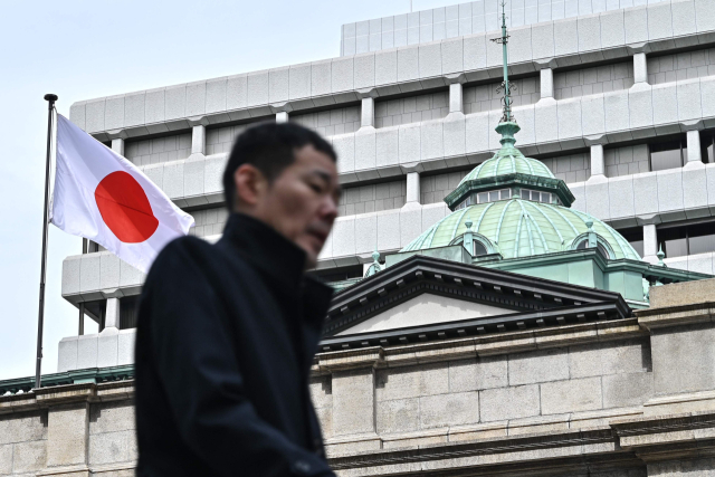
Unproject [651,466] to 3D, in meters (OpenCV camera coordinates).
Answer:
(4.62, 3.58, 24.52)

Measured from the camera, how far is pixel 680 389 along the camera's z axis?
25188mm

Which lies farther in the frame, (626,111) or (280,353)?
(626,111)

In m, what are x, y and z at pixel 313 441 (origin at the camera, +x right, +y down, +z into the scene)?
(-0.11, 0.50, 3.85)

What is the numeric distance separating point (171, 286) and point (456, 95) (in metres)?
67.8

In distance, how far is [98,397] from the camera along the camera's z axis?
94.4 ft

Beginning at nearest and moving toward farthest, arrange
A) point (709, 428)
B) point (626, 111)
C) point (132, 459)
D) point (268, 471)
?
point (268, 471), point (709, 428), point (132, 459), point (626, 111)

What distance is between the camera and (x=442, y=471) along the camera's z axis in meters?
26.1

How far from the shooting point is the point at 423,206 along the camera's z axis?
69562 millimetres

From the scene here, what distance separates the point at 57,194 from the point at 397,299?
985 centimetres

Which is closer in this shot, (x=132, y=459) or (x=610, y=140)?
(x=132, y=459)

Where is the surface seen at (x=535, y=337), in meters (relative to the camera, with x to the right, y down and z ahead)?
(3.05, 1.70, 26.70)

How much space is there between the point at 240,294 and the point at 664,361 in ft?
73.5

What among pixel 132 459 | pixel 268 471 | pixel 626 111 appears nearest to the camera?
pixel 268 471

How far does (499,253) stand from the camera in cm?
4394

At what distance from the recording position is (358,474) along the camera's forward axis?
87.2 ft

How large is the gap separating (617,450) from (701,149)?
44.7 m

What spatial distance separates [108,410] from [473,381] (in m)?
6.81

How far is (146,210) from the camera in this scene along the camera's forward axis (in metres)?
27.9

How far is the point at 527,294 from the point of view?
3491cm

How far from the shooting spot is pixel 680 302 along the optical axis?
83.4 feet

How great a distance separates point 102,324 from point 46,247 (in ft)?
163
